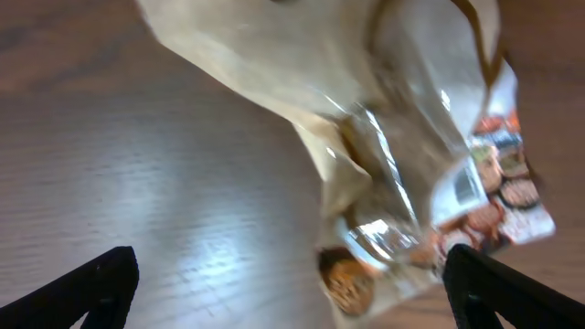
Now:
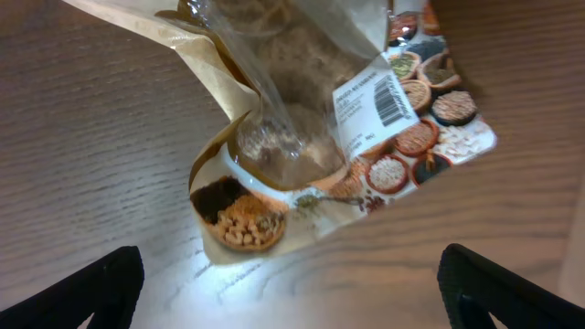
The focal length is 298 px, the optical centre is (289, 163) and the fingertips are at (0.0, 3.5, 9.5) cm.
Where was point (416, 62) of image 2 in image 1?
[493, 152]
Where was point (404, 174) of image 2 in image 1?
[471, 245]
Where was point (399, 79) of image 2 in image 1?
[477, 166]
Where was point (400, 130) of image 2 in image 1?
[472, 208]
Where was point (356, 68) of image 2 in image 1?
[451, 161]
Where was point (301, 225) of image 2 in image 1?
[387, 286]
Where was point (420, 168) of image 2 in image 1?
[484, 241]
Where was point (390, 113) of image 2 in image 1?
[465, 193]
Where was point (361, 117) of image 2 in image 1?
[441, 195]
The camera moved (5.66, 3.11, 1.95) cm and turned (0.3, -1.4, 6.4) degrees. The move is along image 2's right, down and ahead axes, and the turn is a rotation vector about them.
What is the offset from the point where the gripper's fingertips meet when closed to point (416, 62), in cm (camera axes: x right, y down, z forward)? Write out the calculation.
Same point in image 1: (493, 152)
Lens distortion: small
With the camera's turn undone = (493, 152) rotated by (-0.3, 1.4, -6.4) degrees = (501, 130)
Parallax in x = 501 - 416 = 85 px
Pixels from centre = 501 - 289 = 212 px
Depth = (focal length * move right - pixels from centre * move ahead) / parallax = (298 * 5.66 - 212 * 1.95) / 85 = (1686.68 - 413.4) / 85 = 1273.28 / 85 = 15.0 cm
Right of the camera = (x - centre x) * depth / focal length = (416 - 289) * 15.0 / 298 = 6.4 cm
Down from the camera = (y - centre y) * depth / focal length = (62 - 163) * 15.0 / 298 = -5.1 cm
Offset = (right, down, depth) - fingertips = (6.4, -5.1, 15.0) - (0.0, 3.5, 9.5) = (6.4, -8.6, 5.5) cm
Between the fingers? no
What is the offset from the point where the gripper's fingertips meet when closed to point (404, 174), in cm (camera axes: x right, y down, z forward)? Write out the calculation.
Same point in image 1: (471, 245)
Lens distortion: small
With the camera's turn undone = (471, 245) rotated by (-0.3, 1.4, -6.4) degrees = (490, 226)
Parallax in x = 490 - 404 = 86 px
Pixels from centre = 490 - 289 = 201 px
Depth = (focal length * move right - pixels from centre * move ahead) / parallax = (298 * 5.66 - 201 * 1.95) / 86 = (1686.68 - 391.95) / 86 = 1294.73 / 86 = 15.1 cm
Right of the camera = (x - centre x) * depth / focal length = (404 - 289) * 15.1 / 298 = 5.8 cm
Down from the camera = (y - centre y) * depth / focal length = (174 - 163) * 15.1 / 298 = 0.6 cm
Offset = (right, down, depth) - fingertips = (5.8, 0.6, 15.1) - (0.0, 3.5, 9.5) = (5.8, -2.9, 5.6) cm
Between the fingers? no
